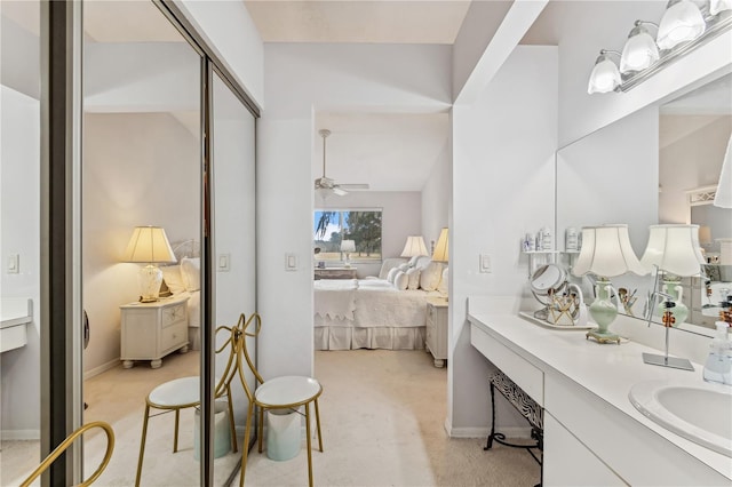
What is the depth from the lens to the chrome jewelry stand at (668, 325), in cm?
137.8
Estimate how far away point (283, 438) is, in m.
2.070
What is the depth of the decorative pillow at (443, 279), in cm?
425.4
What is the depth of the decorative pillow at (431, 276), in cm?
449.2
